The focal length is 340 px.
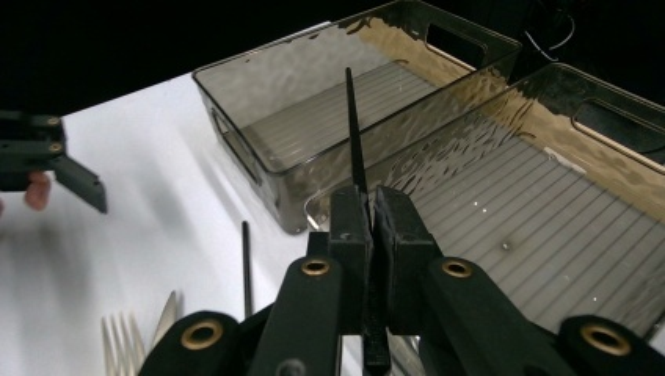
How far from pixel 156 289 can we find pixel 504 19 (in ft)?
4.497

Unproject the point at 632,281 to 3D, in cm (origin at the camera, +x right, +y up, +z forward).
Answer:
(21.1, -6.6, 23.8)

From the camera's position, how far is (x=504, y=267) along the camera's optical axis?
24.8cm

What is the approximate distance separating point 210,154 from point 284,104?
0.097 metres

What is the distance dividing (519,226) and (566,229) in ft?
0.117

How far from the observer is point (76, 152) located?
1.152 feet

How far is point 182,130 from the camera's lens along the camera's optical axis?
1.203 ft

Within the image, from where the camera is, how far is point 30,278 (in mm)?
262

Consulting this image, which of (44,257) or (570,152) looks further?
(570,152)

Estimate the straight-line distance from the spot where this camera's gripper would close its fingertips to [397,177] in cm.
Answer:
14.2

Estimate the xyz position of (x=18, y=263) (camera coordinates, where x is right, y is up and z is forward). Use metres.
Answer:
(-0.251, -0.061, 0.270)

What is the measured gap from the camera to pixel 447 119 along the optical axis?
0.302m

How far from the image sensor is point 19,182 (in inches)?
8.73

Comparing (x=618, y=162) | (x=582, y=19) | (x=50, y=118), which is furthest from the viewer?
(x=582, y=19)

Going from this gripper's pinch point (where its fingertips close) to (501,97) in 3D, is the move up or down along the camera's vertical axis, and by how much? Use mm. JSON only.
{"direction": "up", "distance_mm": 77}

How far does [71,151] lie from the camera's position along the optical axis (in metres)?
0.354

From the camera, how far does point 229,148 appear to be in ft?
0.981

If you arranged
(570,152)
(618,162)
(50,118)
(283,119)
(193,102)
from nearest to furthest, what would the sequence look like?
(50,118) → (618,162) → (570,152) → (283,119) → (193,102)

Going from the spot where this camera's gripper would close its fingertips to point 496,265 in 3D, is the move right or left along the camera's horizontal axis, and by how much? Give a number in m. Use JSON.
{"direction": "right", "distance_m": 0.111}

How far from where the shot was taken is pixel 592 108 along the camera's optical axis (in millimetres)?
280

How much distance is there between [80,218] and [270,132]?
7.38 inches

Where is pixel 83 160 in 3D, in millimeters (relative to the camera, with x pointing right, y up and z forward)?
(-252, 28, 344)

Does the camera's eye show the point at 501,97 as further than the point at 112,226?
No

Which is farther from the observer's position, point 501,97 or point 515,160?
point 515,160

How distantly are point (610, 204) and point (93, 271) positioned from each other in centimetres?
42.0

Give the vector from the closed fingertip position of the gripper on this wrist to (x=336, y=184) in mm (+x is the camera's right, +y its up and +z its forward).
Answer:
(-6, 9, 144)

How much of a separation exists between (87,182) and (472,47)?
37.5 cm
